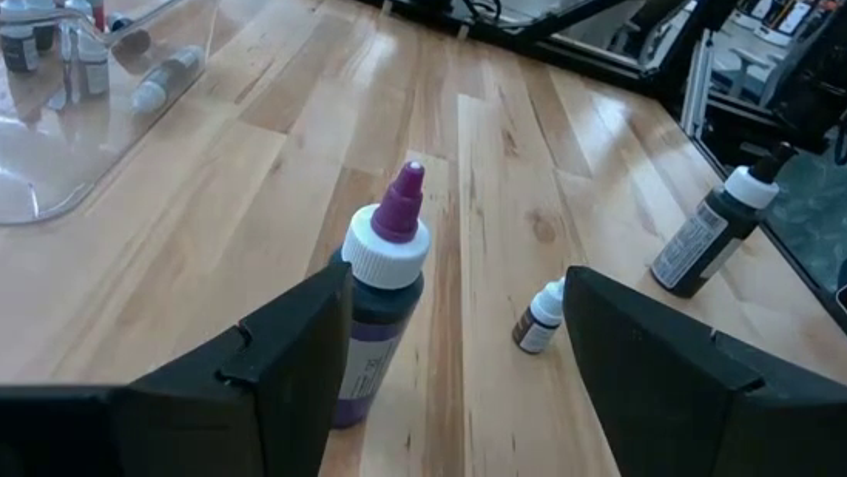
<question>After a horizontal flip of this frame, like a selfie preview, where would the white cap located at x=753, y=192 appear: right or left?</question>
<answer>left</answer>
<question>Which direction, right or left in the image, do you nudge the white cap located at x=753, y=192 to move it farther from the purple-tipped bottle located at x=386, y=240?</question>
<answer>right</answer>
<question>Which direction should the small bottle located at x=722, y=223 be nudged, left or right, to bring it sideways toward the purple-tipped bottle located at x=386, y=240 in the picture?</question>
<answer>left</answer>
